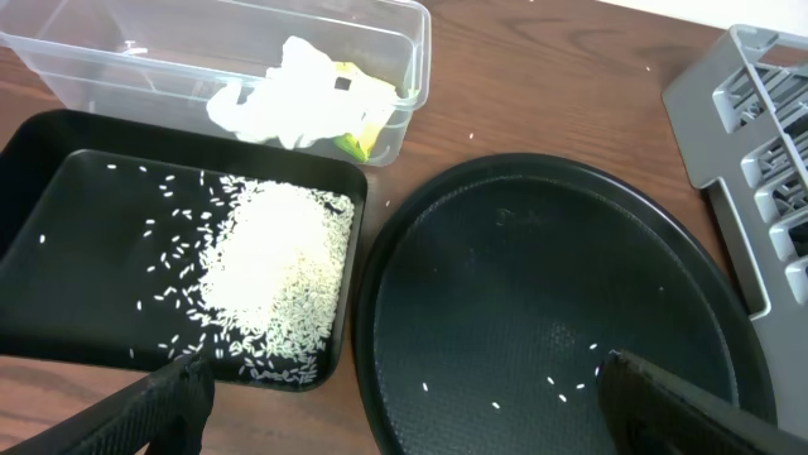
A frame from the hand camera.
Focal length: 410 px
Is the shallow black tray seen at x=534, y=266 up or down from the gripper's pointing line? down
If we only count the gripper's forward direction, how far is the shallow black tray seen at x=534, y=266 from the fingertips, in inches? approx. 10.1 in
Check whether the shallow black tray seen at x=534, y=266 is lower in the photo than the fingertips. no
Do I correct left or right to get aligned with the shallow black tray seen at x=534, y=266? right
